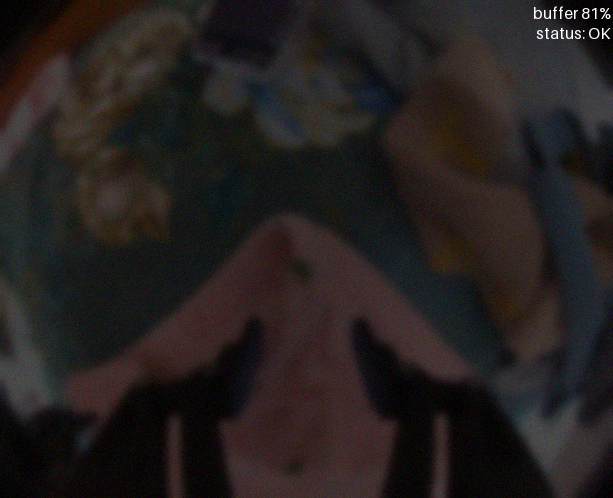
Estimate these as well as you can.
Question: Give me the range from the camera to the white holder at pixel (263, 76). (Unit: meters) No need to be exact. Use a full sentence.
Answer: From the lens, the white holder at pixel (263, 76) is about 0.20m away.

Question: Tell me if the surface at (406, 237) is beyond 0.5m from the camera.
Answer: nope

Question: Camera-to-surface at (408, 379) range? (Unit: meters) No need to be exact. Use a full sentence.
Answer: The distance between the camera and the surface at (408, 379) comes out to 0.07m.

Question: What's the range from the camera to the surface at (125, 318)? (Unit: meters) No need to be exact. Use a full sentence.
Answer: The distance between the lens and the surface at (125, 318) is 0.19m.

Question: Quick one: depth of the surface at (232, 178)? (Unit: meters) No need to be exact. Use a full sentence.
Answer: The camera sees the surface at (232, 178) at a depth of 0.21m.

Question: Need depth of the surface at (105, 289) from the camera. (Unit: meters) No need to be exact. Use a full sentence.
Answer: The surface at (105, 289) sits 0.19m from the camera.

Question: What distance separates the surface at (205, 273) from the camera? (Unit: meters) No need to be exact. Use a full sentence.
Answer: The estimated depth of the surface at (205, 273) from the camera is 0.20m.

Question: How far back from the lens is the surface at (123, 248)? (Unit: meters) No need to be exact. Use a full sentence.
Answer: The depth of the surface at (123, 248) is 0.19m.

